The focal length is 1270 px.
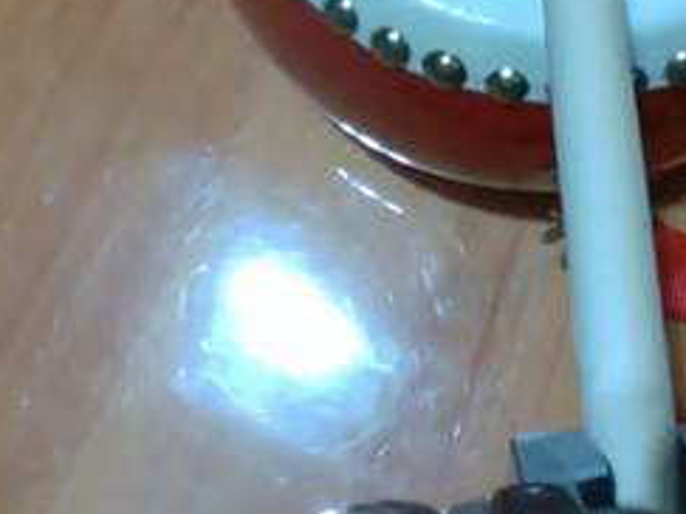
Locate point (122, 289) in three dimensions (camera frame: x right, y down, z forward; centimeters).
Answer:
(-6.4, 0.9, 37.8)

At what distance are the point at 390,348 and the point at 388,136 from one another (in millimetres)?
77

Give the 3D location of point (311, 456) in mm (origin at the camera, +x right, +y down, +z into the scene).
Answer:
(-9, 56, 368)

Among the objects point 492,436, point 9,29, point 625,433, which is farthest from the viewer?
point 9,29

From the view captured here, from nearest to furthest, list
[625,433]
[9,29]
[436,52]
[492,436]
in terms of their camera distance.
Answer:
1. [625,433]
2. [436,52]
3. [492,436]
4. [9,29]

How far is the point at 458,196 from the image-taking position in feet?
1.222

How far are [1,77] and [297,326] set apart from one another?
117 millimetres

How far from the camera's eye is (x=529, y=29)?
0.261 m

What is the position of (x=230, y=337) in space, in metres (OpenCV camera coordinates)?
(-0.033, 0.023, 0.374)

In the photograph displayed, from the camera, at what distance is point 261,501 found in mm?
368

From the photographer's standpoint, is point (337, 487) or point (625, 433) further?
point (337, 487)

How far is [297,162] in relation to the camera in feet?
1.239

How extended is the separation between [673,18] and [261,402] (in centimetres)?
17.0

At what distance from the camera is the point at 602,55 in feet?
0.674

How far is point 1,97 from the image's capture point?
0.388 meters

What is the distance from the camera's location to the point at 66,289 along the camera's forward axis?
1.245ft

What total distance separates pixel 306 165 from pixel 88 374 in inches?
3.42

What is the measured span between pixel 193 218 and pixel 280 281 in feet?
0.105

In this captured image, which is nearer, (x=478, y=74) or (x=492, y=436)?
(x=478, y=74)

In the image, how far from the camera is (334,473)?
36.7 cm

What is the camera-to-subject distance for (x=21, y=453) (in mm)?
375

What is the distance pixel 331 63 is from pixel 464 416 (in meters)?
0.121

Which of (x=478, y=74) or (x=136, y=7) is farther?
(x=136, y=7)
